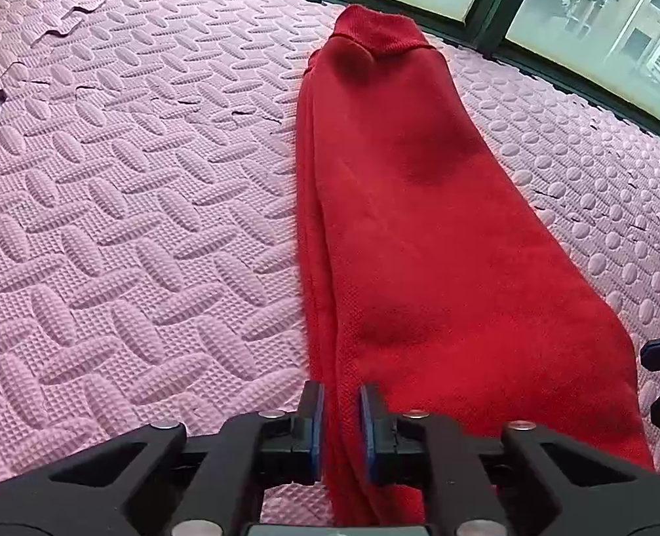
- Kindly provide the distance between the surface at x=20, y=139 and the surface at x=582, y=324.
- Around 13.0 in, point to point.
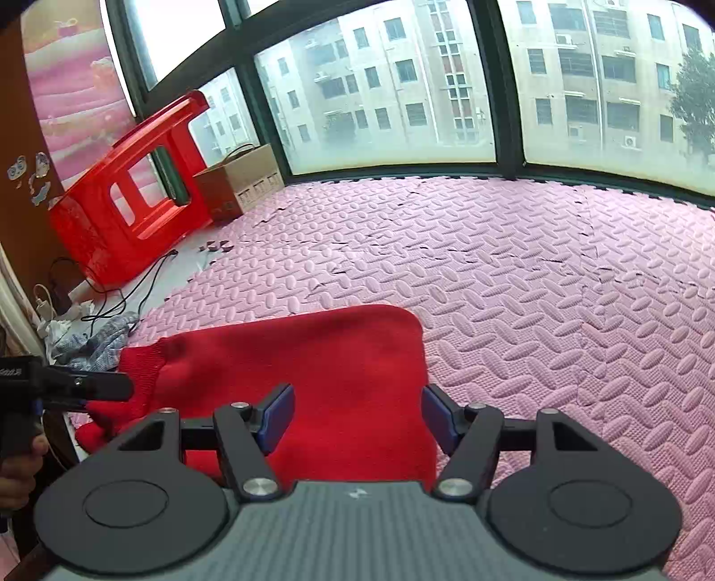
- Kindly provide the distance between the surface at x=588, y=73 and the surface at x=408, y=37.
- Around 14.0 in, point to point.
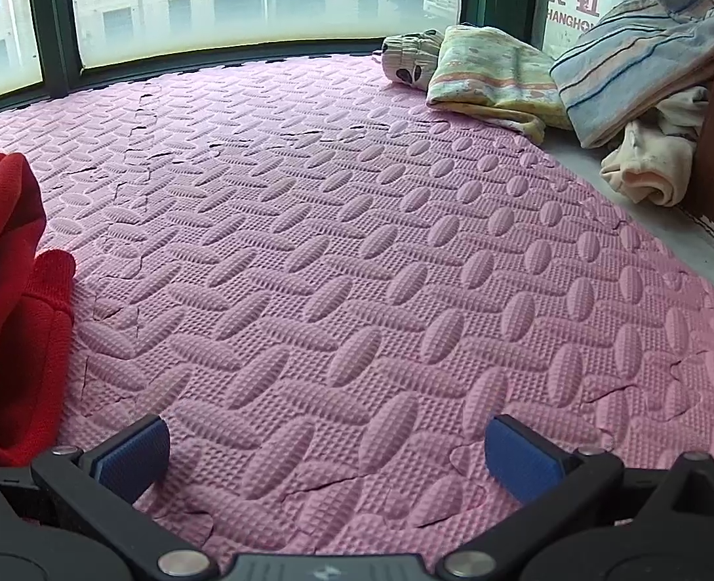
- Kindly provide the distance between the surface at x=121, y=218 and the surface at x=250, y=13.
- Around 18.4 in, point to point.
